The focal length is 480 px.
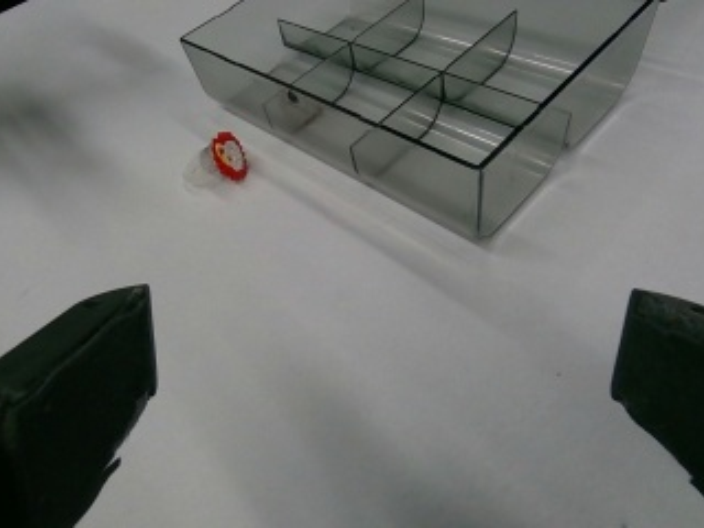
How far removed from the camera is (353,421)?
0.155m

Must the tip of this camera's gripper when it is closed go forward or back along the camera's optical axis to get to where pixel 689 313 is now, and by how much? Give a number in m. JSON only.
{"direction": "back", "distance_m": 0.040}

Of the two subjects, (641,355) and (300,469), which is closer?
(641,355)

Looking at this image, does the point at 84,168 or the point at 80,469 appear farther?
the point at 84,168

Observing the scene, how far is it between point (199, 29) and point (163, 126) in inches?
2.47

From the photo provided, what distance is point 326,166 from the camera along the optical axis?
0.759 ft

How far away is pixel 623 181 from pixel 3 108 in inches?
15.72

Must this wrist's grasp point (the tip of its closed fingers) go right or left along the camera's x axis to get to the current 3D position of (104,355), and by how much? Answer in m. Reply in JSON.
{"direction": "left", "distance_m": 0.040}

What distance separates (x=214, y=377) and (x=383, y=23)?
20.8 centimetres

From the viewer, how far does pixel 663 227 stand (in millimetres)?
177

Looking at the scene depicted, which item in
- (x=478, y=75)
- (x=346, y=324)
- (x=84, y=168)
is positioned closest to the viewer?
(x=346, y=324)

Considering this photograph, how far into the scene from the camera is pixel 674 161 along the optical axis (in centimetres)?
19.5

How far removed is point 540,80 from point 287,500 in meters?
0.219

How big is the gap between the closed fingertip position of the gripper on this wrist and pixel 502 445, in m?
0.068

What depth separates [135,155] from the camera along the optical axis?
0.878 ft

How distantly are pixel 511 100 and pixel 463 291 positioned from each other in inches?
4.07

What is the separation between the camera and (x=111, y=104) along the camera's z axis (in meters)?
0.309

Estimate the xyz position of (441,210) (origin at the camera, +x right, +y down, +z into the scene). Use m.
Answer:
(0.034, -0.021, 0.186)

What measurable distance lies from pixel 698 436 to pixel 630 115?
18.5 cm

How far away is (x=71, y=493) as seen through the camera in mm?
61

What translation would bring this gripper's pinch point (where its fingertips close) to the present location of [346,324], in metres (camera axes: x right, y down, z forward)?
(-0.007, 0.016, 0.064)

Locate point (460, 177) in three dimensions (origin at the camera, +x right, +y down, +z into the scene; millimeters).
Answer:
(36, -29, 159)

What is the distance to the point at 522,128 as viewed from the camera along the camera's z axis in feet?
0.516

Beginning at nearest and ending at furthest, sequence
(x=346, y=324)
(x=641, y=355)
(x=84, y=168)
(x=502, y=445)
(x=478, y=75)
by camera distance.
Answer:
(x=641, y=355) < (x=502, y=445) < (x=346, y=324) < (x=478, y=75) < (x=84, y=168)

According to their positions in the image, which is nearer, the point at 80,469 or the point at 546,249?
the point at 80,469

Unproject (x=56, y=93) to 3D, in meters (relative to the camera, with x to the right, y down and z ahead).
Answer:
(-0.214, -0.123, 0.335)

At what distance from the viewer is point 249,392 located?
16.7 cm
